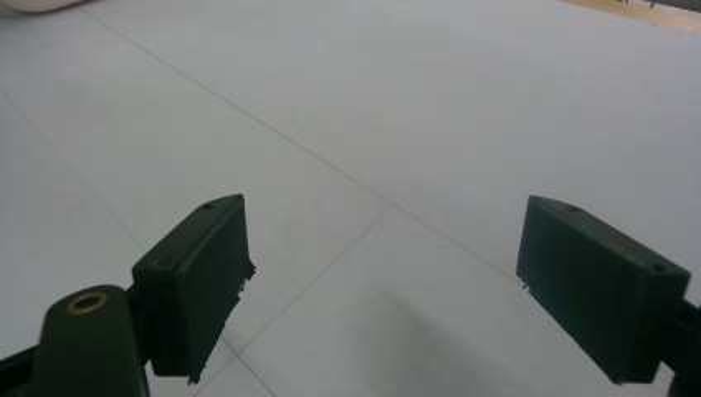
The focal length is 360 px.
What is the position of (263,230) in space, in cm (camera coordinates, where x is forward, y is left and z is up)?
(16.3, 3.9, -1.5)

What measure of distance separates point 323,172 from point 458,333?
0.099 meters

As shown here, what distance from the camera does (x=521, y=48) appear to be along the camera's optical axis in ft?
0.896

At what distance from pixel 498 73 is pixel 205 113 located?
198 millimetres

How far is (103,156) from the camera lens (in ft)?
0.649

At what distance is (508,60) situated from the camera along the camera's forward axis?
0.262 m

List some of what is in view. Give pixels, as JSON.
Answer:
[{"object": "bin", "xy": [33, 4]}]

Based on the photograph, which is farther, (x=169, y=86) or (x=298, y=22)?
(x=298, y=22)

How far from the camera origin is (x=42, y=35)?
29.5cm

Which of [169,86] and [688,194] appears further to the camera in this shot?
[169,86]

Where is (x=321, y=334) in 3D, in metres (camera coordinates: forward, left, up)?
(0.132, 0.010, -0.050)

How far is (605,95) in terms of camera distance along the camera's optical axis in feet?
0.762

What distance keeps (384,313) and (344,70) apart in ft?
0.585

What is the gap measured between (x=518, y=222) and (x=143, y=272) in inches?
5.97

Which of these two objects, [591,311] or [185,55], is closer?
[591,311]

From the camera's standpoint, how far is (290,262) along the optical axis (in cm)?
15.2

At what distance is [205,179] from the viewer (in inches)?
7.27

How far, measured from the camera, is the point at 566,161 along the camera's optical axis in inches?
7.53
